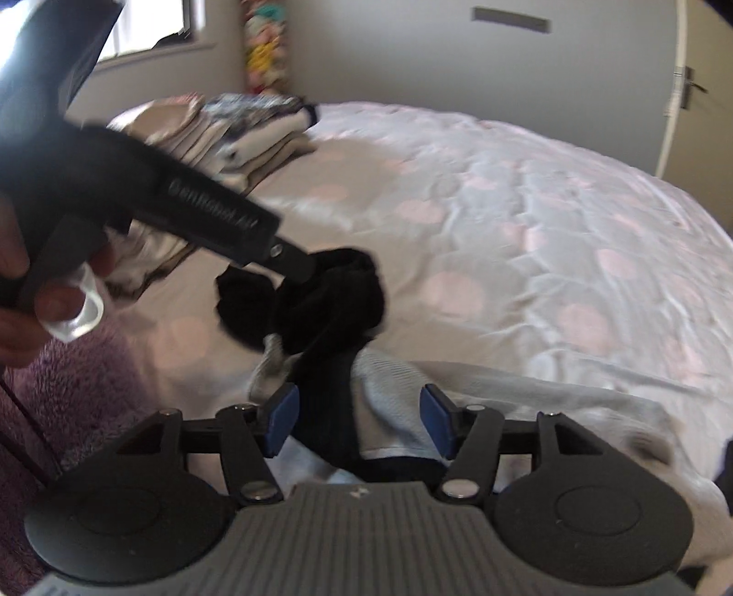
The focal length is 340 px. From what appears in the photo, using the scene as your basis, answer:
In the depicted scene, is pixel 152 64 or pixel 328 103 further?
pixel 328 103

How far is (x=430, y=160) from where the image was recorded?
65.3 centimetres

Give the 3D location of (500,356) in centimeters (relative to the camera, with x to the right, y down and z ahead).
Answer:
(12.0, 4.1, 27.5)

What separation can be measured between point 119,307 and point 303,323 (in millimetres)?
246

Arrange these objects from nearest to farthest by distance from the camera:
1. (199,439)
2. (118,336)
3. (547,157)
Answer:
(199,439) → (118,336) → (547,157)

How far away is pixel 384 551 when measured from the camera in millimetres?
42

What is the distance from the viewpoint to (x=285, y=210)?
1.581 ft

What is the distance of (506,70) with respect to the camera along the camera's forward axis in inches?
56.36

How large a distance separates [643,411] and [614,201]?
0.563 m

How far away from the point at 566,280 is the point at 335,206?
334 mm

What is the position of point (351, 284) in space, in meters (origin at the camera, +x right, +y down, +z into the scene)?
(-0.007, -0.018, 0.261)

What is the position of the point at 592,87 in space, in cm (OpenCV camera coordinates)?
(126.4, -120.1, 125.3)

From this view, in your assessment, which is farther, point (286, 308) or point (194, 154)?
point (194, 154)

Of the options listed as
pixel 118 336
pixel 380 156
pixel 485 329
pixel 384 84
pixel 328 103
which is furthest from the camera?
pixel 328 103

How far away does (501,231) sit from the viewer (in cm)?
44.1

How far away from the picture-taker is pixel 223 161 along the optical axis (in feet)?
1.595

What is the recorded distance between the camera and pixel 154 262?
0.346 metres

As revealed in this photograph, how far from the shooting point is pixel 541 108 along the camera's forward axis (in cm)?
147.5

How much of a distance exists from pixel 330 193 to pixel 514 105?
1.663m

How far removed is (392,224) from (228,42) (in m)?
2.119

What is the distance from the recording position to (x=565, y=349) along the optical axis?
28.0cm

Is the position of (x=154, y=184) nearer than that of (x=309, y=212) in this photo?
Yes

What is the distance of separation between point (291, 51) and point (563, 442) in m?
2.495
